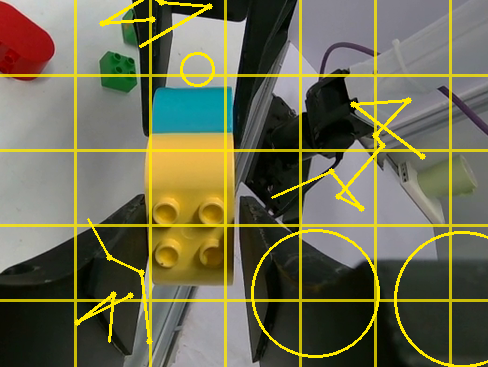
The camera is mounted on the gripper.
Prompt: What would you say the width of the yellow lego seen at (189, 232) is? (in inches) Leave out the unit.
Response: 1.3

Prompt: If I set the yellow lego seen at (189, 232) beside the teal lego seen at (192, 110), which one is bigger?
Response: yellow lego

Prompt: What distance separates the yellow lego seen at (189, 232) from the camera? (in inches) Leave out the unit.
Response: 5.3

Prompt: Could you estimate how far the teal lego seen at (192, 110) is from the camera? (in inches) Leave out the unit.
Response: 5.7

